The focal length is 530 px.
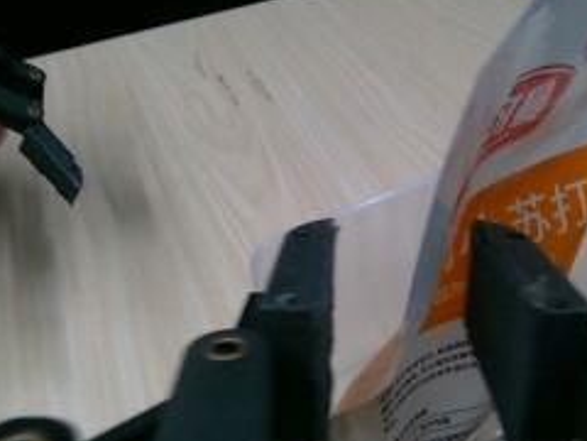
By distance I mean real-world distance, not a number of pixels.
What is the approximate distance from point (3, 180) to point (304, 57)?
24.2cm

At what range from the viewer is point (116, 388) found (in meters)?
0.264

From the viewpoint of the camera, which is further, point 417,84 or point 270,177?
point 417,84

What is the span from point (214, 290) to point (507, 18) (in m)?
0.363

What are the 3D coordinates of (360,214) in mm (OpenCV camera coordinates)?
(27, -2, 205)

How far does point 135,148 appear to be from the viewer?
387mm

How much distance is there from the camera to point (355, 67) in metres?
0.430

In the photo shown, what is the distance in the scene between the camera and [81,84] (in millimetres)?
454

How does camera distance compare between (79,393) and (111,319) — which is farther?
(111,319)

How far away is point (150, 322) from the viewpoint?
0.288 meters

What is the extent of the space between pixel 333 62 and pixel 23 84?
0.235m

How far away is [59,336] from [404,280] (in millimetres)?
182

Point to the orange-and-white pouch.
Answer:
(529, 160)

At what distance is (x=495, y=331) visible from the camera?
3.20 inches

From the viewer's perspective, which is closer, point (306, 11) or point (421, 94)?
point (421, 94)

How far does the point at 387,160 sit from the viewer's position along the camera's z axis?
1.149ft

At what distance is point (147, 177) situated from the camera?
0.366 meters

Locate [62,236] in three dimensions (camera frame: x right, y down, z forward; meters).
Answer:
(-0.139, 0.010, 0.338)
